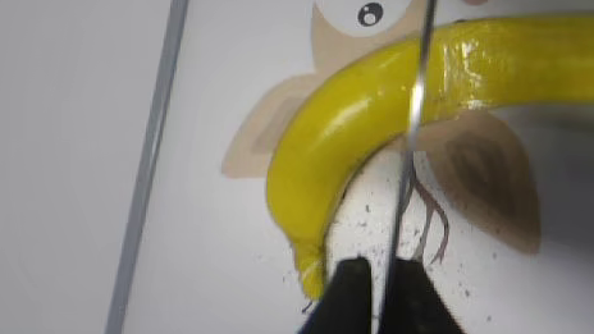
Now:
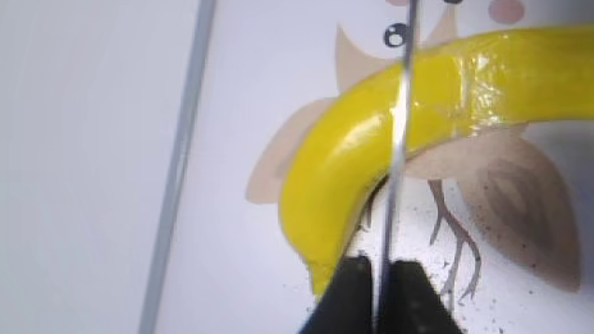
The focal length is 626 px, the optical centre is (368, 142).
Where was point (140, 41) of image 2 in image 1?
[110, 17]
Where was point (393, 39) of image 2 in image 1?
[368, 18]
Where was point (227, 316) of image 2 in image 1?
[204, 287]
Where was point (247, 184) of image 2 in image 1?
[223, 159]
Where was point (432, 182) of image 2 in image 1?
[405, 155]
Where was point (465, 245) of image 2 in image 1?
[434, 213]
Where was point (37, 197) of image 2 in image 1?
[4, 174]
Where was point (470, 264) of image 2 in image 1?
[439, 231]
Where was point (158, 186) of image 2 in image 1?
[131, 161]
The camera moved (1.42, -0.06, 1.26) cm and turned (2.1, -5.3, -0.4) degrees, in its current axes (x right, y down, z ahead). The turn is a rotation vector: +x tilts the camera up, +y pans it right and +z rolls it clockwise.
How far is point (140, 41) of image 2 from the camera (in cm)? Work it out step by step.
In image 1: (110, 17)
Lens distortion: small
With the camera's turn undone = (110, 17) rotated by (-2.1, 5.3, 0.4) degrees = (178, 43)
Disparity in x = 178 - 140 = 38 px
Pixels from centre = 178 - 368 = -190 px
Depth = (focal length · move right - pixels from centre · move ahead) / disparity = (626 · 1.42 - (-190) · 1.26) / 38 = (888.92 - (-239.4)) / 38 = 1128.32 / 38 = 29.7 cm
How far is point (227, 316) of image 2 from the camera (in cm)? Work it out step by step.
In image 1: (204, 287)
Lens distortion: small
With the camera's turn undone = (204, 287) rotated by (-2.1, 5.3, 0.4) degrees = (262, 307)
Disparity in x = 262 - 227 = 35 px
Pixels from centre = 262 - 368 = -106 px
Depth = (focal length · move right - pixels from centre · move ahead) / disparity = (626 · 1.42 - (-106) · 1.26) / 35 = (888.92 - (-133.56)) / 35 = 1022.48 / 35 = 29.2 cm
